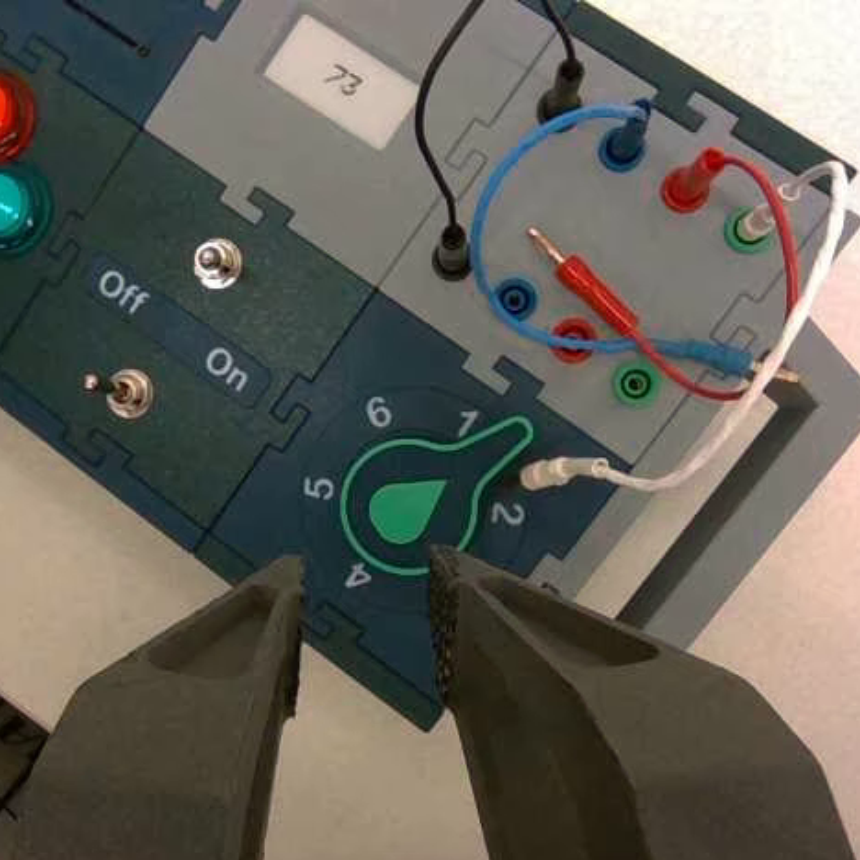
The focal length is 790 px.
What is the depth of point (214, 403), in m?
0.268
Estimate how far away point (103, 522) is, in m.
0.370
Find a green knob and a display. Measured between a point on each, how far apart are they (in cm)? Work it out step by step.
Green knob: pixel (430, 497), depth ≈ 23.7 cm
Display: pixel (348, 81), depth ≈ 25.8 cm
Difference in the image plane ≈ 13.8 cm
Depth difference = 25.8 - 23.7 = 2.1 cm
Straight-line distance = √(difference in the image plane² + depth difference²) = √(13.8² + 2.1²) = 14.0 cm
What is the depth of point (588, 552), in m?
0.250
